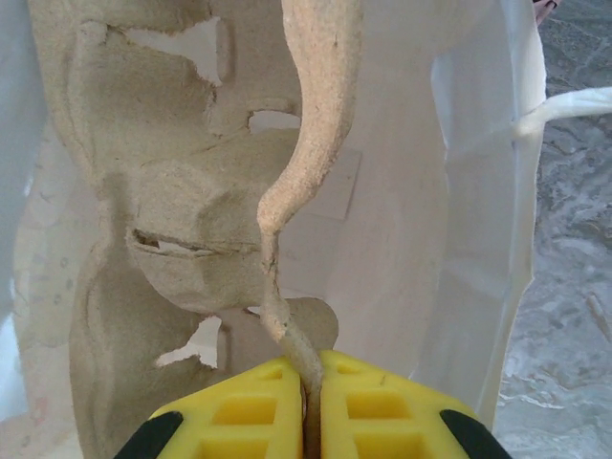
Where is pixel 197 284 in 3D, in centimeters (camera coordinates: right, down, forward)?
(-2.6, 1.3, 8.7)

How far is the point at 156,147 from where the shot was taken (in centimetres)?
10.7

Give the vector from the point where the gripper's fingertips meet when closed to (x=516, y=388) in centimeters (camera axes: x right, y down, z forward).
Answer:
(19.4, 11.2, 25.0)

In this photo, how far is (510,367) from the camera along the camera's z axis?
0.34 metres

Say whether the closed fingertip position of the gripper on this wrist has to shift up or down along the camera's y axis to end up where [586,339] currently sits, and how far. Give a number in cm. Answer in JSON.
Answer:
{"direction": "down", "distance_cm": 6.9}

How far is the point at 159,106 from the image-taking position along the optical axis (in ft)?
0.36

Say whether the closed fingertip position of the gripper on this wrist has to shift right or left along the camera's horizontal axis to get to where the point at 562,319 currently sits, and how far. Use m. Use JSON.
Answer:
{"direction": "right", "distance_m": 0.240}

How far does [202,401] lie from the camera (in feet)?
0.22

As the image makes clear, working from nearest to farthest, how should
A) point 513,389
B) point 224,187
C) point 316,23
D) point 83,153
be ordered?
point 316,23 < point 224,187 < point 83,153 < point 513,389

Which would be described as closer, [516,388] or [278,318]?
[278,318]

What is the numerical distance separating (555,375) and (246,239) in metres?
0.38

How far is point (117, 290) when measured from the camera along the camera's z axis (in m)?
0.11

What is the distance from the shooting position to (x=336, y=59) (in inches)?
2.37

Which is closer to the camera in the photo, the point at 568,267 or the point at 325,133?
the point at 325,133

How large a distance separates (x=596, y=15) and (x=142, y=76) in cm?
45.6

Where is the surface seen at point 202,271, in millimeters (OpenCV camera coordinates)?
(-24, 9, 85)

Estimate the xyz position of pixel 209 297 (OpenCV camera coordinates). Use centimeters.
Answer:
(-2.3, 1.6, 8.8)

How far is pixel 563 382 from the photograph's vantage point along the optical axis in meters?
0.35

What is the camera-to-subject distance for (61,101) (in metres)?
0.10

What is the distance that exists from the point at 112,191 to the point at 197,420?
0.07m

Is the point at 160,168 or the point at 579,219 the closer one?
the point at 160,168

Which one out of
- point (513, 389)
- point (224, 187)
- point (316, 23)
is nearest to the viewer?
point (316, 23)

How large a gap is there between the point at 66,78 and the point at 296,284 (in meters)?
0.21

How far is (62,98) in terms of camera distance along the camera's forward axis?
0.10 meters

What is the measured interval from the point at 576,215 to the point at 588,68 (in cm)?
14.7

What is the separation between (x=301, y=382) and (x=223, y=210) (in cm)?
4.1

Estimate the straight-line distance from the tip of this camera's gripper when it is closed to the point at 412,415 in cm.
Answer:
3.5
